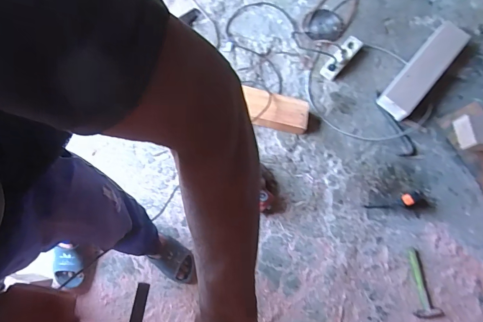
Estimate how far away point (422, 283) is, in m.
1.196
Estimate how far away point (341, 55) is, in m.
1.356
